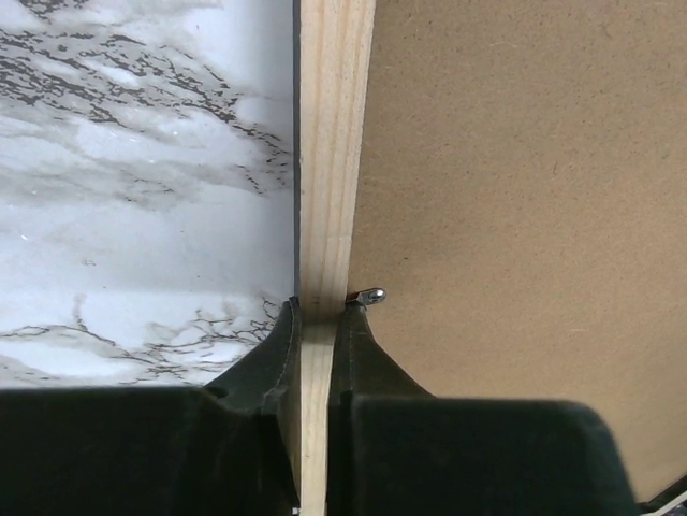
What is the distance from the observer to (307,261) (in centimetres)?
11.9

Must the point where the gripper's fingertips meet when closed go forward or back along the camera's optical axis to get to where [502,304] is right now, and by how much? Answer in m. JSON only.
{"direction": "forward", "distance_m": 0.023}

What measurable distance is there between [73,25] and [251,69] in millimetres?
39

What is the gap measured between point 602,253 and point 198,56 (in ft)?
0.507

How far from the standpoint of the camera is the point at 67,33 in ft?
0.304

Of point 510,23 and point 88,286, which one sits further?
point 88,286

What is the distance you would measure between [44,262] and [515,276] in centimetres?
16.3

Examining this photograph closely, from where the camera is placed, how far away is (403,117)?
0.370 feet

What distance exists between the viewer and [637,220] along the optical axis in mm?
154

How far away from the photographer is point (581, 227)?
0.495 feet

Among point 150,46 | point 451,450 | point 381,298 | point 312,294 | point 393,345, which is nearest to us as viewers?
point 451,450

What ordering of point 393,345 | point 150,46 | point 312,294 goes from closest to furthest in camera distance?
point 150,46 → point 312,294 → point 393,345

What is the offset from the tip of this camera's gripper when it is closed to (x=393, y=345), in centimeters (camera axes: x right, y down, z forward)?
(2.6, 1.6, 3.0)

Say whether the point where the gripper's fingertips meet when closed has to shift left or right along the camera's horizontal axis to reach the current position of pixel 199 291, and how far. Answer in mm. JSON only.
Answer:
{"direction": "left", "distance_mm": 46}

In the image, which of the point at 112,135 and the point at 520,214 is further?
the point at 520,214

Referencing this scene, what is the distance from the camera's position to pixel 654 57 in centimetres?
11.5

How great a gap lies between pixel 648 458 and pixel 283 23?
0.397 m

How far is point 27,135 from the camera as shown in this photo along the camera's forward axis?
0.105m

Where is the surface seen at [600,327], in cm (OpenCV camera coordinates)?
(11.7, 2.9, 19.2)

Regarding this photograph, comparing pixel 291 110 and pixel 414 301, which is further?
pixel 414 301

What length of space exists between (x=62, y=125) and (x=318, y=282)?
0.078 metres

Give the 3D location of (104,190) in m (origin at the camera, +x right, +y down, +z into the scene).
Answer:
(-0.069, -0.020, 0.118)

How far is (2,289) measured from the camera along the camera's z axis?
0.443 feet

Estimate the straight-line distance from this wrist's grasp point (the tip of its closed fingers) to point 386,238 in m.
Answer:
0.035

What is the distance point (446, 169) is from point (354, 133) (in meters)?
0.039

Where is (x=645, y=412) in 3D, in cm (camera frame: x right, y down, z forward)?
(18.9, 9.4, 26.3)

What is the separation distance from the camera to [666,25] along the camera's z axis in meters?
0.111
